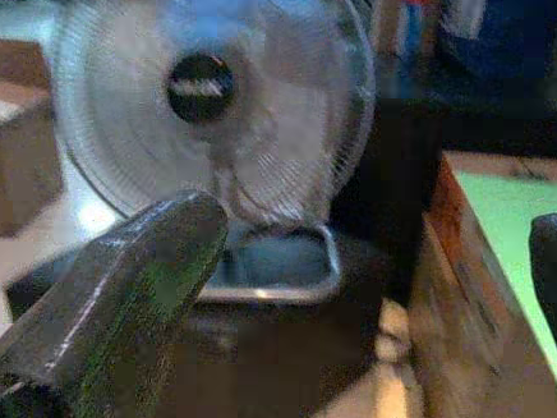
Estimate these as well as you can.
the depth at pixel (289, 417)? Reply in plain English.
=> Relative to the camera, pixel (289, 417) sits at a depth of 90.5 centimeters.
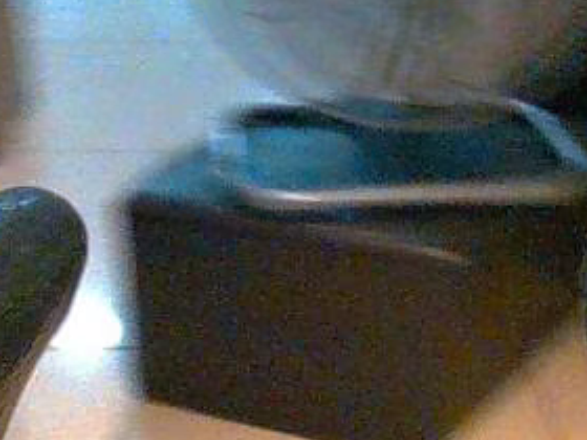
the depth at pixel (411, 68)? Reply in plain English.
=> Relative to the camera, pixel (411, 68) sits at a depth of 93.9 centimeters.
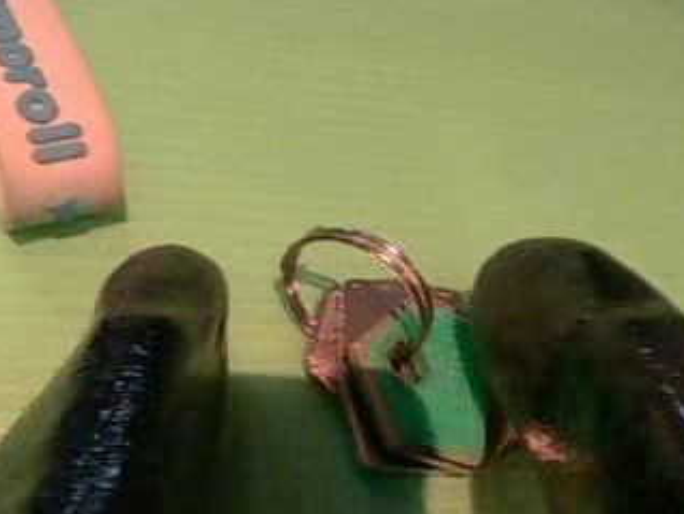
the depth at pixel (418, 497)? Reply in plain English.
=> Relative to the camera, pixel (418, 497) sits at a depth of 10.5 centimeters.
